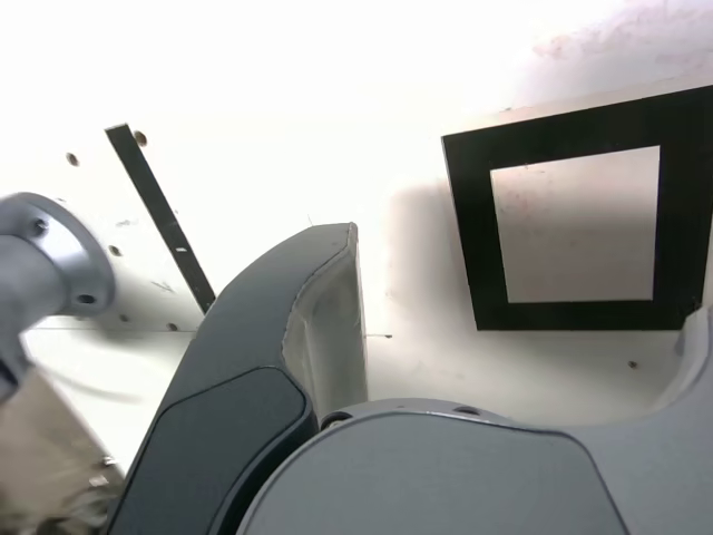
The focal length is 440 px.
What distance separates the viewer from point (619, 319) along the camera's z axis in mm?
203

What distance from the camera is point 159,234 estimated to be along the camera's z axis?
0.285 m

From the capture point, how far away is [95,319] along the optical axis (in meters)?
0.372

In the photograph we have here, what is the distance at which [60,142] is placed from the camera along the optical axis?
0.271m

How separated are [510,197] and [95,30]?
22.2 centimetres

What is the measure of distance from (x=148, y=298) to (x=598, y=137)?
0.306 metres

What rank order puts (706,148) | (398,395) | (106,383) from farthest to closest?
(106,383), (398,395), (706,148)

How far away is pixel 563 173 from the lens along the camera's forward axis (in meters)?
0.178

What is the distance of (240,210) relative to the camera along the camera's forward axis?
250 mm

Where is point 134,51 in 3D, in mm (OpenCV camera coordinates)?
(-111, -110, 218)

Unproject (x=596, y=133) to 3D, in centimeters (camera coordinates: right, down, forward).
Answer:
(9.4, -5.2, 16.6)

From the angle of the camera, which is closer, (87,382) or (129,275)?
(129,275)

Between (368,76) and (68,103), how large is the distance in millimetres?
186

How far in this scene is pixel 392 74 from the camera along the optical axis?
0.593 feet

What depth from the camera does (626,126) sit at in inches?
6.34

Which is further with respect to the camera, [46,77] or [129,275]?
[129,275]

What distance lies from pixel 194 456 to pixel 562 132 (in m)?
0.171

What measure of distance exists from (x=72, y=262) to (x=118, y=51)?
0.161 m

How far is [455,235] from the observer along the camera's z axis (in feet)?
0.690

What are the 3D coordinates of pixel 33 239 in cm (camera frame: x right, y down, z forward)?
(-22.3, -2.0, 30.1)

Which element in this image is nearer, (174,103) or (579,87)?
(579,87)

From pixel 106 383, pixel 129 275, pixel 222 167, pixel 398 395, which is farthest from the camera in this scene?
pixel 106 383

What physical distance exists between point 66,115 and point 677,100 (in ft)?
1.008
